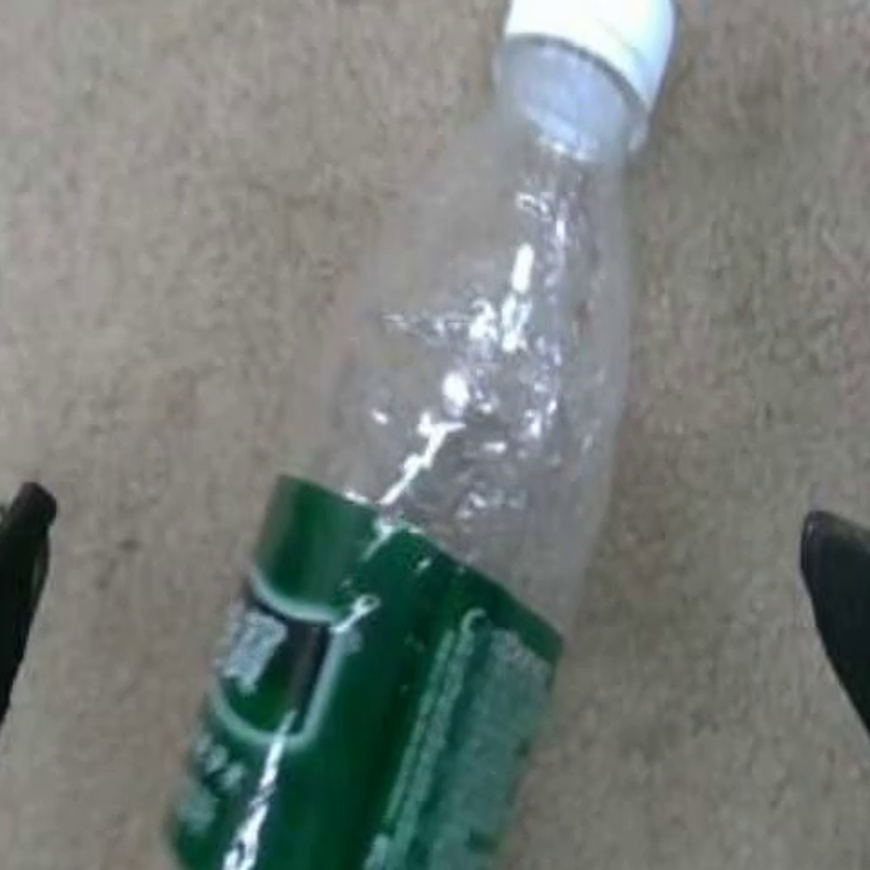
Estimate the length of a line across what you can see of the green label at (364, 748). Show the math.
Real size ≈ 4.8 cm
Endpoints: (207, 694), (512, 799)
Size in pixels = sqrt((512 - 207)^2 + (799 - 694)^2) = 323 px
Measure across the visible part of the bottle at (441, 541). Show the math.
Real size ≈ 4.9 cm
Endpoints: (275, 489), (579, 585)
Size in pixels = sqrt((579 - 275)^2 + (585 - 489)^2) = 319 px
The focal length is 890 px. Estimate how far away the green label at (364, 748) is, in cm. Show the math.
Depth = focal length * real size / size in pixels = 890 * 4.8 / 323 = 13.2 cm
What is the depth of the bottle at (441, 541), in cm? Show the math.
Depth = focal length * real size / size in pixels = 890 * 4.9 / 319 = 13.7 cm
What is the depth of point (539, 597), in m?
0.13
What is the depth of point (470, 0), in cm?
18.6
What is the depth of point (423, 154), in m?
0.18
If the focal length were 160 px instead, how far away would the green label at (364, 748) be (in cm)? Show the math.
Depth = focal length * real size / size in pixels = 160 * 4.8 / 323 = 2.4 cm
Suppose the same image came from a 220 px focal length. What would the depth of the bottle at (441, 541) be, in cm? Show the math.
Depth = focal length * real size / size in pixels = 220 * 4.9 / 319 = 3.4 cm
